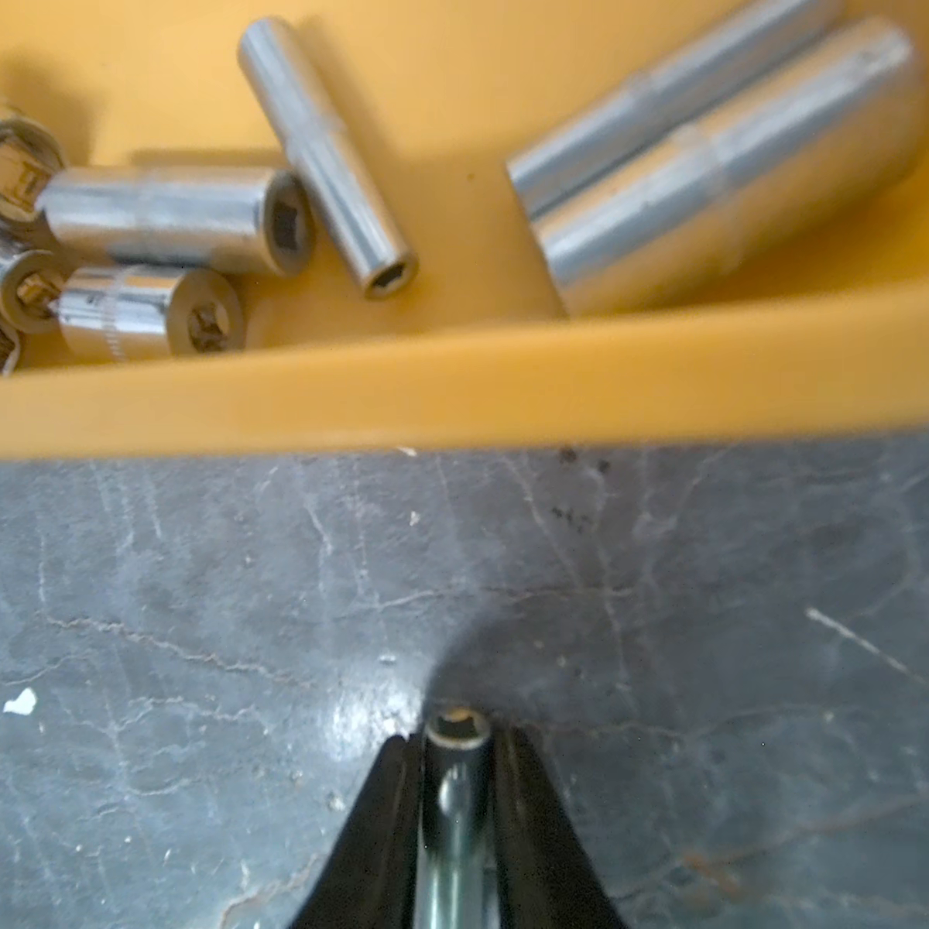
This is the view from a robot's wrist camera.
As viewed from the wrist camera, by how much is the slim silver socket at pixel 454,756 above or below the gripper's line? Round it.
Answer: 0.01m up
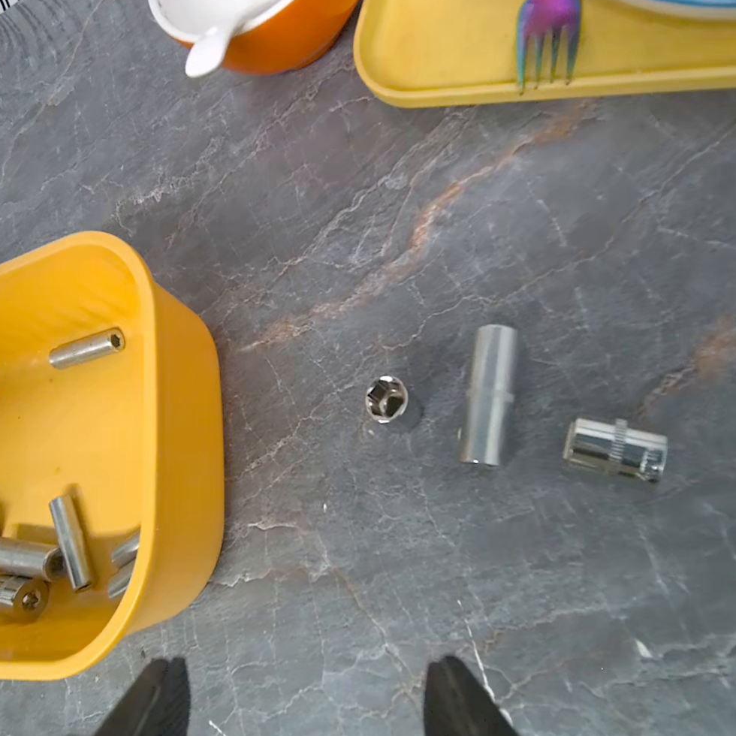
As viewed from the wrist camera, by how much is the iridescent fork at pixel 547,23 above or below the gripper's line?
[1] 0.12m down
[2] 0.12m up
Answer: [2]
